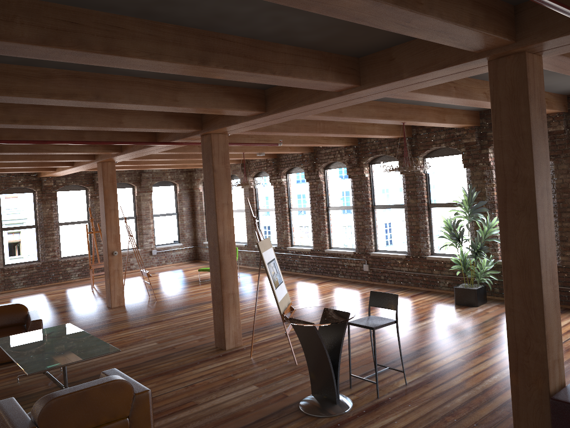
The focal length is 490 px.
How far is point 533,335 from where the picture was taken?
12.0 ft

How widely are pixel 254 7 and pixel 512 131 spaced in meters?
2.11

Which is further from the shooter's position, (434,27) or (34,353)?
(34,353)

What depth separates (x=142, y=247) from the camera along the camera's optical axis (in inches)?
628

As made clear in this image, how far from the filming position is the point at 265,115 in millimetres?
5802

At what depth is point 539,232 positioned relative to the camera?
11.9ft

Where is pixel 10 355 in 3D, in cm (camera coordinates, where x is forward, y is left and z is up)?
(555, 309, -185)

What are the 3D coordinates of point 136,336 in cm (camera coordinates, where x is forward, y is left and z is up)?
(806, 243, -237)

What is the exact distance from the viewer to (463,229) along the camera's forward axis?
840 cm

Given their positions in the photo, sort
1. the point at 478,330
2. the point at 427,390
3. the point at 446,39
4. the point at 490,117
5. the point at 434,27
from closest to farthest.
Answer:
the point at 434,27 → the point at 446,39 → the point at 427,390 → the point at 478,330 → the point at 490,117

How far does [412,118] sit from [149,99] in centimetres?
429

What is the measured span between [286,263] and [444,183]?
5205mm

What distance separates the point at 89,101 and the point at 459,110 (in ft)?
20.5

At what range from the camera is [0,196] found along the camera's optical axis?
13571mm

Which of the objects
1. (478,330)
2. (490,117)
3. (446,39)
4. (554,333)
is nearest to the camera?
(446,39)

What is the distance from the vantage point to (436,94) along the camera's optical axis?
545cm

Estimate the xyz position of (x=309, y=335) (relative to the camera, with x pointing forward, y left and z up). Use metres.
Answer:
(4.85, -0.24, -1.42)

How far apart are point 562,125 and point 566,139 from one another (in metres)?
0.24

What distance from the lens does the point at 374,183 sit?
1115cm

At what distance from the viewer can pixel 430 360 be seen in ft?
19.8

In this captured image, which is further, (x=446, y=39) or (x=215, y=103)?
(x=215, y=103)

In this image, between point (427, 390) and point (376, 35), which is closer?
point (376, 35)

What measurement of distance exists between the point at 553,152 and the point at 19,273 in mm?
13270
